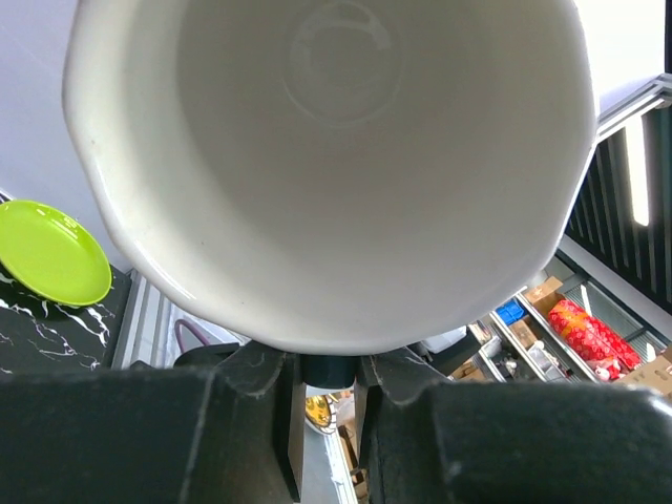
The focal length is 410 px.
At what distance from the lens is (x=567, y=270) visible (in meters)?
3.126

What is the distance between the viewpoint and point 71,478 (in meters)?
0.029

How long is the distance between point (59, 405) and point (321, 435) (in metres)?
0.896

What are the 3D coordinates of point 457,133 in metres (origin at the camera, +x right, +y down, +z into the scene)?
(0.025, -0.025, 0.084)

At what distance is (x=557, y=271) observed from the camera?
316.3 centimetres

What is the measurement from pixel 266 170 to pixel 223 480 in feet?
0.203

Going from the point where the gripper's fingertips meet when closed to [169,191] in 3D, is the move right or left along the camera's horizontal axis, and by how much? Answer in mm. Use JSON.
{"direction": "left", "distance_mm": 31}

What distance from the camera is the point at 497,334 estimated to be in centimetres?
290.3

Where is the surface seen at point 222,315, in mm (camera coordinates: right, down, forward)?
(-23, 12, 83)

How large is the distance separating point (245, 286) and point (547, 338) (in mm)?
2993

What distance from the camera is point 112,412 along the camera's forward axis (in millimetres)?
32

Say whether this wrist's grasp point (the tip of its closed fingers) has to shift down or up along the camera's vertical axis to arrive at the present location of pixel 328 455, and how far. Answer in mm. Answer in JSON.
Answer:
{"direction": "down", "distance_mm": 388}

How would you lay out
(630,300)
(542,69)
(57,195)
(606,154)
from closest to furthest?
(542,69), (57,195), (606,154), (630,300)

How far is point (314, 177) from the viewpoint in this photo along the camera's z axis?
0.302 ft

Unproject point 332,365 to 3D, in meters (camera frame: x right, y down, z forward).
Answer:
(-0.001, 0.030, 0.110)

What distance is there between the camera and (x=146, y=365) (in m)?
0.531

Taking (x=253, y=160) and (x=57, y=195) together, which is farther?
(x=57, y=195)

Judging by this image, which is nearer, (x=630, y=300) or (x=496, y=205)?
(x=496, y=205)

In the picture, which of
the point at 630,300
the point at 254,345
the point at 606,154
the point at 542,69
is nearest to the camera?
the point at 542,69

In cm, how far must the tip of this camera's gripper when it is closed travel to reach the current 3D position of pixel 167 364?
50.3

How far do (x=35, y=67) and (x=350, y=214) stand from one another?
58.7cm

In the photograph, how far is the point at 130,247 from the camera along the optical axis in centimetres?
7.4

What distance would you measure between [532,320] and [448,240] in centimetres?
306.3

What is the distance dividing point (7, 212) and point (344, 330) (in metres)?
0.537

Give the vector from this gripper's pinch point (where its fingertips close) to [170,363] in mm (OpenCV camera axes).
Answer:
(-236, 135, 432)

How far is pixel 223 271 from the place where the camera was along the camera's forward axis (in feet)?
0.279
